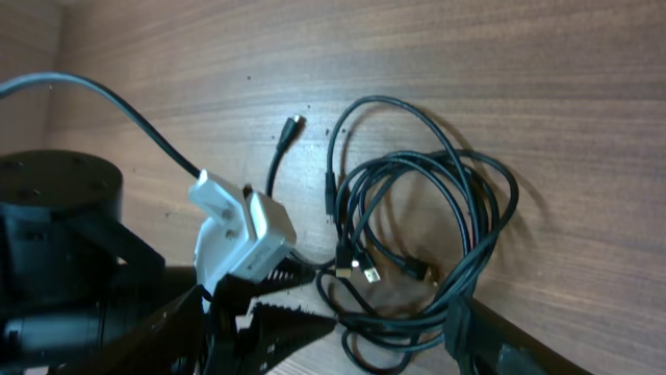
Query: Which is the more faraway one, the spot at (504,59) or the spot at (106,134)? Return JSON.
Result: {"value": "spot at (106,134)"}
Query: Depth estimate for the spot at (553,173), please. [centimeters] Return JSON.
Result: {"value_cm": 25.0}
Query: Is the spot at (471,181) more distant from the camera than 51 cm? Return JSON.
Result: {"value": false}
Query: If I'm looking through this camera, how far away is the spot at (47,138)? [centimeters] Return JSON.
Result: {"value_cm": 72.5}
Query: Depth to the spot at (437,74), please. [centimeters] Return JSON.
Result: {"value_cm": 30.2}
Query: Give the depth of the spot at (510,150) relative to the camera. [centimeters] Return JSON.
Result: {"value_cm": 26.6}
